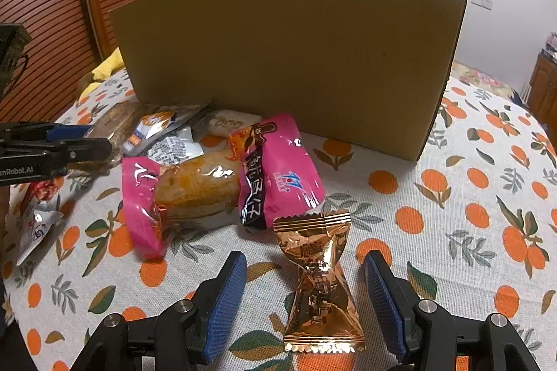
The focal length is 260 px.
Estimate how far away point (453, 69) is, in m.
1.005
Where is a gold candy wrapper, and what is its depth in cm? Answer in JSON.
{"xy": [324, 322], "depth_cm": 9.8}
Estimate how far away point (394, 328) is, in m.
0.073
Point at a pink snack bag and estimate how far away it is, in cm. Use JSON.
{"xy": [280, 183], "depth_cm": 12.7}
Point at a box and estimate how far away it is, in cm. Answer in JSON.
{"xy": [349, 50], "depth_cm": 12.8}
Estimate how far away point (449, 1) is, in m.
0.083
